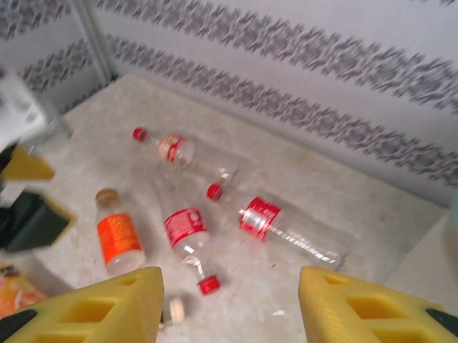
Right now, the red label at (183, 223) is 34.9 cm from the gripper tips.
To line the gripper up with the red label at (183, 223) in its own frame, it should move 6.9 cm to the left and 18.4 cm down.
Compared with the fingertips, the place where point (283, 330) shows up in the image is lower.
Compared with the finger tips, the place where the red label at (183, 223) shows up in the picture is higher.
